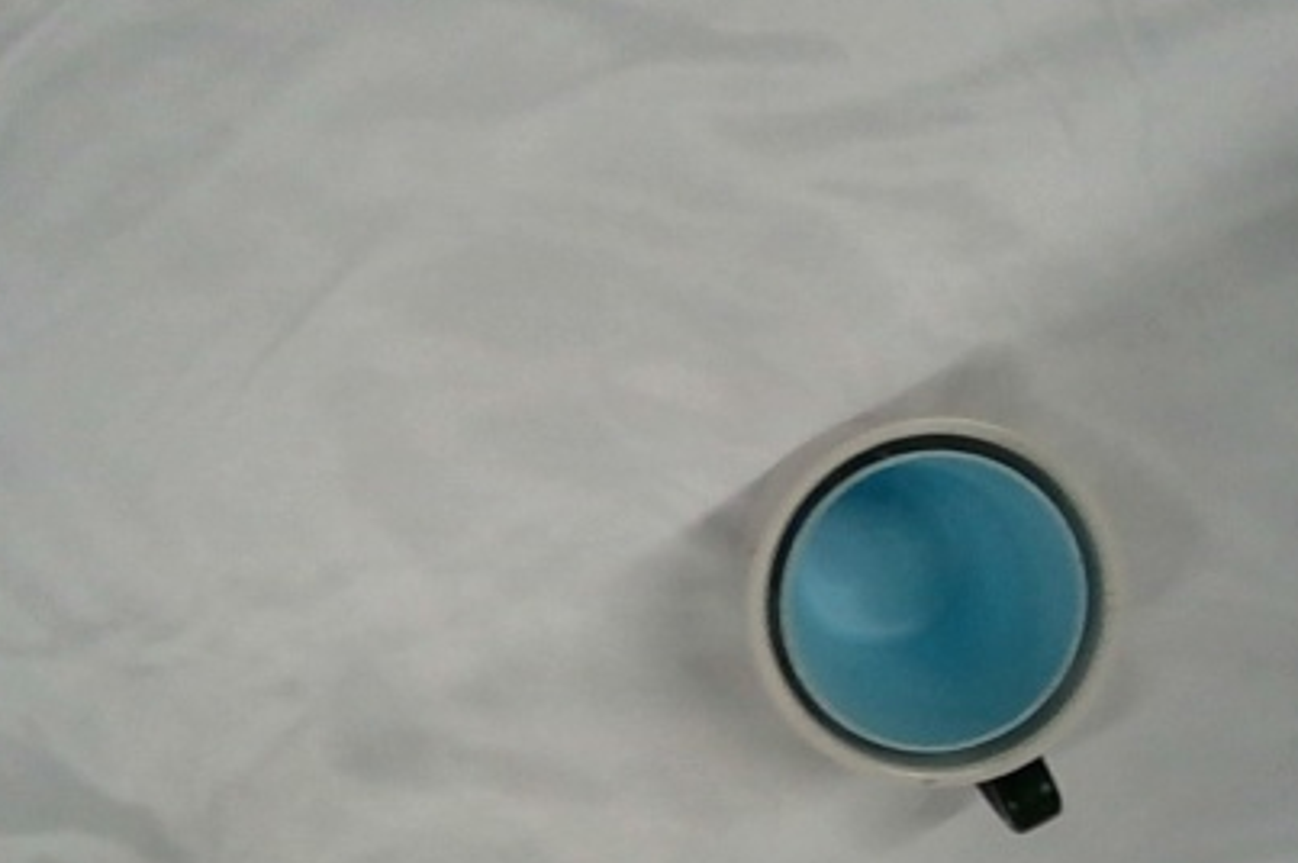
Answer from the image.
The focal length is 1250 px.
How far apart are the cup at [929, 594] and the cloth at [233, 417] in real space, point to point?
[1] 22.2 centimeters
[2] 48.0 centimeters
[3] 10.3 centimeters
[1]
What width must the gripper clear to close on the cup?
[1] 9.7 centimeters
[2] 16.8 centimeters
[1]
